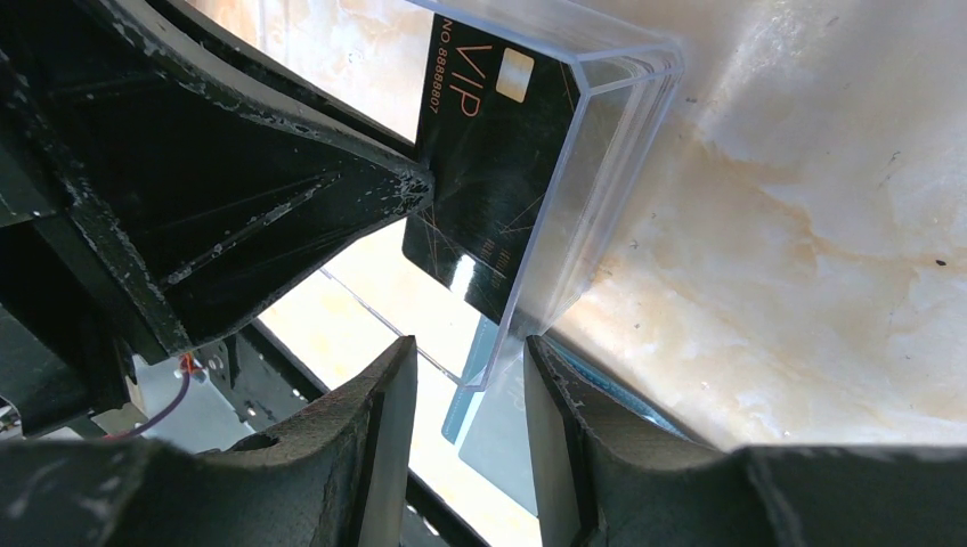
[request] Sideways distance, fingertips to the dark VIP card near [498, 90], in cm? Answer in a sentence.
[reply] It's 0.8 cm to the right.
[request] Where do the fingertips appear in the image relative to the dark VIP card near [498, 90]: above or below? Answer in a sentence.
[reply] In the image, the fingertips are below the dark VIP card near [498, 90].
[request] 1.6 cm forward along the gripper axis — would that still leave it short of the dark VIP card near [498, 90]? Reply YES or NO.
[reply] YES
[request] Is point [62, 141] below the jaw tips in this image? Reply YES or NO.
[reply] NO.
